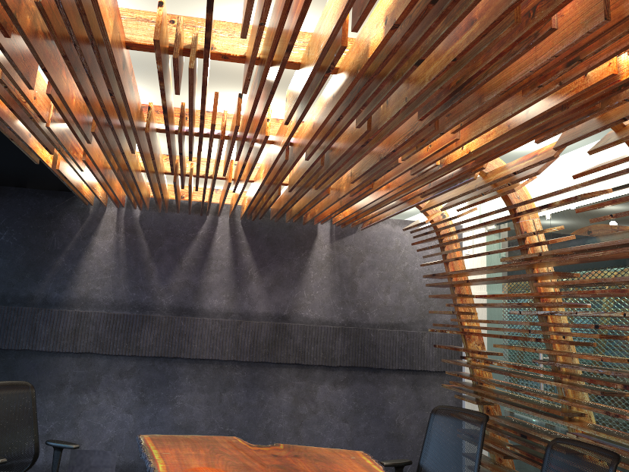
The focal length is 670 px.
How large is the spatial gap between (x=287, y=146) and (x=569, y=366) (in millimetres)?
2434

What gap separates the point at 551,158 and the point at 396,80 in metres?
1.50

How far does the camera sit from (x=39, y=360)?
7611 mm

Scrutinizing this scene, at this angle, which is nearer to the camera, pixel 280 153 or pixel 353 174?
pixel 280 153

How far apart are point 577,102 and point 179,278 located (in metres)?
5.70

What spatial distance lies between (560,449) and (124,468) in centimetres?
506

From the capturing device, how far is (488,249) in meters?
8.54

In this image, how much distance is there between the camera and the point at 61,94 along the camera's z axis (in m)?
3.50

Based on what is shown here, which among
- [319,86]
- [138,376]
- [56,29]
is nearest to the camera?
[56,29]

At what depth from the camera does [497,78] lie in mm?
3082

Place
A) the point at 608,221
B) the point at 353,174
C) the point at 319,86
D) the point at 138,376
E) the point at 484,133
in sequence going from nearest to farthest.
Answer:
the point at 319,86
the point at 484,133
the point at 353,174
the point at 608,221
the point at 138,376

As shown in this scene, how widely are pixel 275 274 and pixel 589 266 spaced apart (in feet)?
11.6

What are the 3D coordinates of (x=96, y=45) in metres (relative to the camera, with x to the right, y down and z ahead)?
(-0.94, -0.82, 2.79)

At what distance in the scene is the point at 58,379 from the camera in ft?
25.0

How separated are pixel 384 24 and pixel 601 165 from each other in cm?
198

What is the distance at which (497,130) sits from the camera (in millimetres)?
3862

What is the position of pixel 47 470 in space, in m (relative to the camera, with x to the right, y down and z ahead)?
(-2.83, 2.44, 7.54)

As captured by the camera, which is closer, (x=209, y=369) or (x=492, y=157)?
(x=492, y=157)

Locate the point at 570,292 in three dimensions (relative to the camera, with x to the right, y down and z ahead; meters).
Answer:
(1.65, 0.36, 4.41)

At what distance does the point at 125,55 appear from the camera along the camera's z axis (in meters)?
3.25

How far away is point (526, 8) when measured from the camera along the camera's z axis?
2.39m

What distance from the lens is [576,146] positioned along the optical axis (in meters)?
6.32
